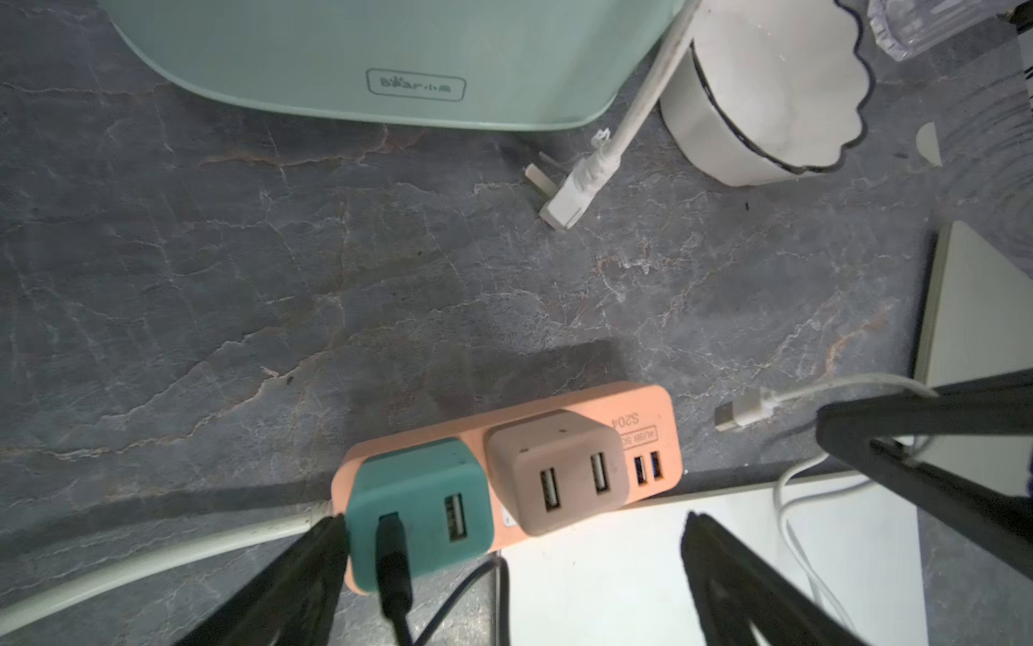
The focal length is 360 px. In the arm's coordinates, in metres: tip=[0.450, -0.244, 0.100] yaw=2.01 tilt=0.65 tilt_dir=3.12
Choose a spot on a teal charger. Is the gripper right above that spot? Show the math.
Teal charger: pixel (425, 483)
Going straight down, the gripper lands at: (497, 511)
Gap right in the image: about -0.021 m
Gap up in the image: about 0.010 m
Image right, in the arm's axes = (cos(yaw), sin(yaw)) = (cos(2.01), sin(2.01)) = (-0.425, 0.905)
Image up, in the arm's axes = (-sin(yaw), cos(yaw)) = (-0.905, -0.425)
Move = gap right * image right + gap up * image up = -0.021 * (-0.425, 0.905) + 0.010 * (-0.905, -0.425) = (0.000, -0.023) m
New position = tip + move = (0.450, -0.244) + (0.000, -0.023) = (0.450, -0.267) m
Distance to move = sqrt(0.000^2 + (-0.023)^2) = 0.023 m
Lined up (within 0.02 m)? 0.023 >= 0.02, so no
